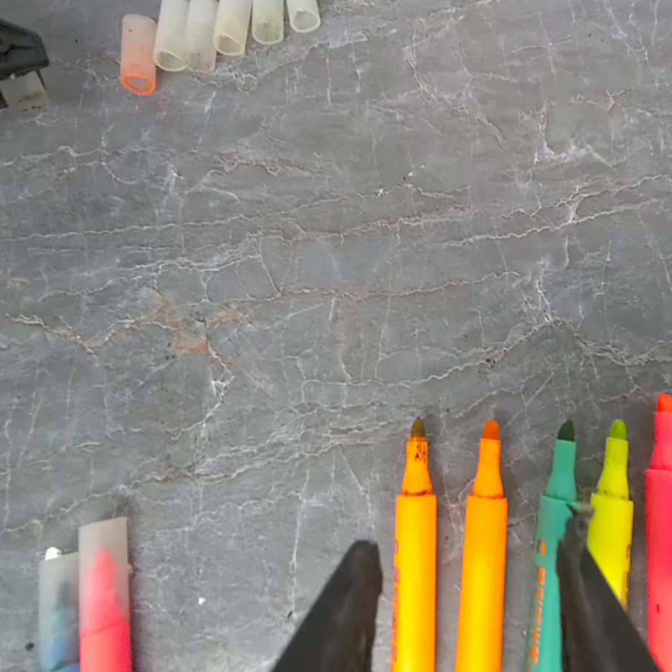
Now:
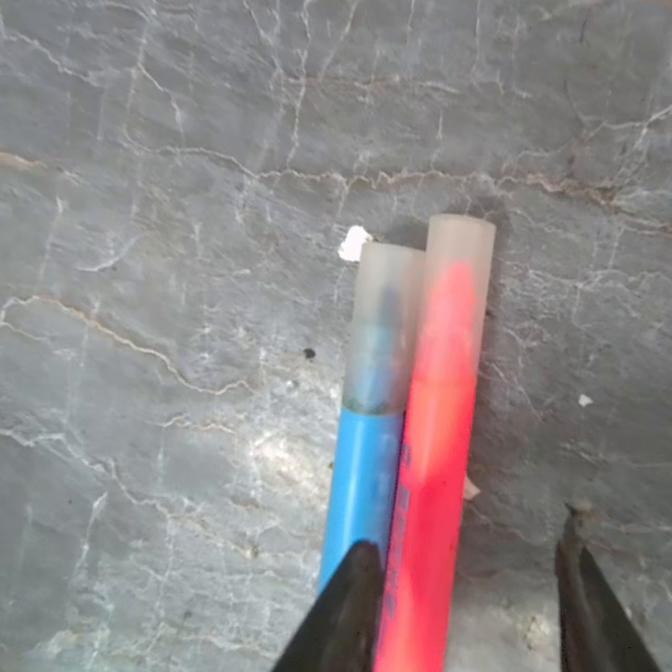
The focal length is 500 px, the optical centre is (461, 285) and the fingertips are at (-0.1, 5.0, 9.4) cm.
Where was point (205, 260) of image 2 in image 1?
out of view
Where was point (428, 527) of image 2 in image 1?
out of view
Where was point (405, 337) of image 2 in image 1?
[75, 610]
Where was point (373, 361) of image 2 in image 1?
[53, 636]
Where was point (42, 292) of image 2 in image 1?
out of view
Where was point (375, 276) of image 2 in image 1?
[51, 579]
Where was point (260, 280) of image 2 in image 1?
out of view
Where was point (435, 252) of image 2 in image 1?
[84, 549]
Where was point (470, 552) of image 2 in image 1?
out of view
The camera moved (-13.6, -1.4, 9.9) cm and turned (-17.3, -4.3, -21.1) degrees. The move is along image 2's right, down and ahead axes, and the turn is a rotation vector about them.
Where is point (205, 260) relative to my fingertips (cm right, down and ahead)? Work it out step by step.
In image 1: out of view, so can't triangulate
Depth ~ 12.8 cm
Right of the camera = (x - centre x) * depth / focal length = (205 - 461) * 12.8 / 500 = -6.6 cm
Down from the camera = (y - centre y) * depth / focal length = (260 - 285) * 12.8 / 500 = -0.6 cm
From the fingertips = (right, down, depth) - fingertips = (-6.6, -0.6, 12.8) - (-0.1, 5.0, 9.4) = (-6.5, -5.6, 3.4) cm
If I closed now, would that point be between the fingertips? no
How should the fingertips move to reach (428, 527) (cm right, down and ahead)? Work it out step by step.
In image 1: out of view, so can't triangulate
Depth ~ 10.8 cm
Right of the camera ~ -0.7 cm
Down from the camera ~ 4.9 cm
From the fingertips = (right, down, depth) - fingertips = (-0.7, 4.9, 10.8) - (-0.1, 5.0, 9.4) = (-0.6, -0.1, 1.4) cm
If I closed now, would that point be between the fingertips? maybe
